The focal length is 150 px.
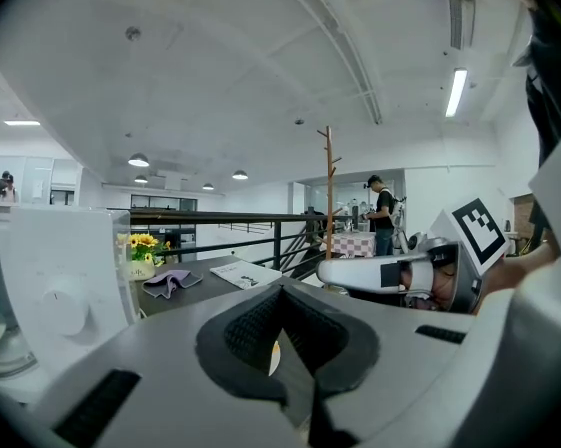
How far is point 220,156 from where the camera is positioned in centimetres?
500.6

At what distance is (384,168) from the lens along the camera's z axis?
308.4 cm

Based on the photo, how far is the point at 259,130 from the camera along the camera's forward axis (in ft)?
12.46

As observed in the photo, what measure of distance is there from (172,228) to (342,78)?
7.94 metres

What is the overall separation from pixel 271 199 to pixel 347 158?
2758 millimetres

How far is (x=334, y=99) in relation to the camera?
2.58m

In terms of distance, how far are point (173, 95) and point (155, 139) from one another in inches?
77.48

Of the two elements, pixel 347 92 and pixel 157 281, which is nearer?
pixel 157 281

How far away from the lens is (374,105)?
234.3 centimetres

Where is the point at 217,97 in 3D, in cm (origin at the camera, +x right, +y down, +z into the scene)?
(-134.2, -266.3, 245.6)

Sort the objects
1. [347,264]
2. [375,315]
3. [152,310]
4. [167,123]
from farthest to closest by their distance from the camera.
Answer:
[167,123], [152,310], [347,264], [375,315]

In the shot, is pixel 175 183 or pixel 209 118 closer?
pixel 209 118

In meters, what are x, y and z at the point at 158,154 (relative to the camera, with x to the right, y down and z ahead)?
(-4.278, -2.368, 4.118)

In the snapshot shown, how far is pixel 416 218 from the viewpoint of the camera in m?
2.79

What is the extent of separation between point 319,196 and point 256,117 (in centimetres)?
327.8

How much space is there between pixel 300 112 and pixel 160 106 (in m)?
3.29

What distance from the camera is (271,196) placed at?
16.951ft

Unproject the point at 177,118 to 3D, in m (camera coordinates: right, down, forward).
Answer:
(-2.579, -2.592, 2.824)

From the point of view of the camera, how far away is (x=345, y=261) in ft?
0.44

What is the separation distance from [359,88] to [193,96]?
3.33 metres

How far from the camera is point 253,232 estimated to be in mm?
5626

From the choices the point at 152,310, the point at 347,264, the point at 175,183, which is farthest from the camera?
the point at 175,183

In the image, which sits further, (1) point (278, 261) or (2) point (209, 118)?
(2) point (209, 118)
